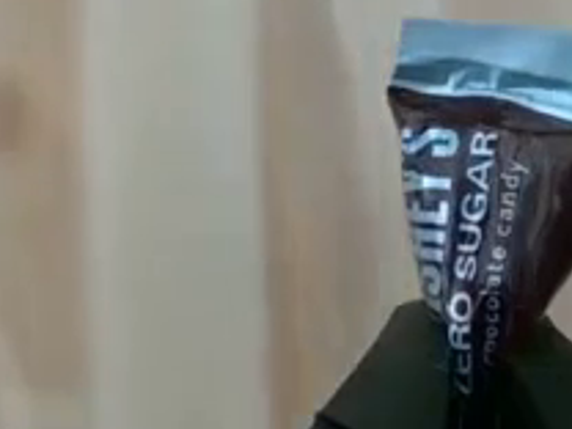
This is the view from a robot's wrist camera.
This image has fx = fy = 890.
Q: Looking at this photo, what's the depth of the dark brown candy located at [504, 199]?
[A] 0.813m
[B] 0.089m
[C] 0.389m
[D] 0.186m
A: B
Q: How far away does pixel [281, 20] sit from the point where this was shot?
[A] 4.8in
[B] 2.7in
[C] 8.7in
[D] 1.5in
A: C
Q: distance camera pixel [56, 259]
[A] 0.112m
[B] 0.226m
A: B
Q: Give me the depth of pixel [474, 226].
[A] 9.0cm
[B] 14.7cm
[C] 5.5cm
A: A
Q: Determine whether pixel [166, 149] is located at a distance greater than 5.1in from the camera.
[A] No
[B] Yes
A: B
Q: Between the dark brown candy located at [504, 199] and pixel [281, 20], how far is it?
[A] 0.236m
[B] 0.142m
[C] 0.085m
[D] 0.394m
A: B
